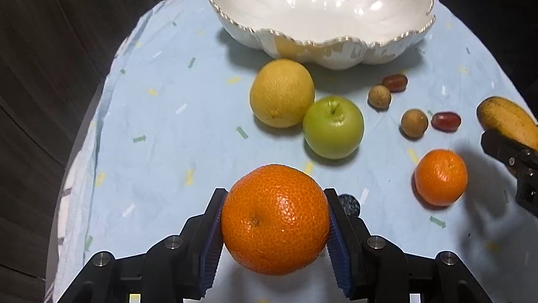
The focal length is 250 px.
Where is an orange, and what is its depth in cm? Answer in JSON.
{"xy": [276, 213], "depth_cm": 8.7}
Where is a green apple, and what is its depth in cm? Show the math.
Pixel: (333, 124)
Endpoints: (333, 95), (333, 159)
Apparent span = 159 - 95 = 64 px
Real span ≈ 4.7 cm
Distance = focal length * real span / apparent span = 250 * 4.7 / 64 = 18.4 cm
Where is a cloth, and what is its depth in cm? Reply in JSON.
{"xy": [173, 132], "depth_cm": 22.4}
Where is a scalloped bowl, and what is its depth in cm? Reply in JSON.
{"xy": [337, 13], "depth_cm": 32.9}
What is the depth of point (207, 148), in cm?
21.3
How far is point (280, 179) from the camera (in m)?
0.097
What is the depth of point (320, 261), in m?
0.155
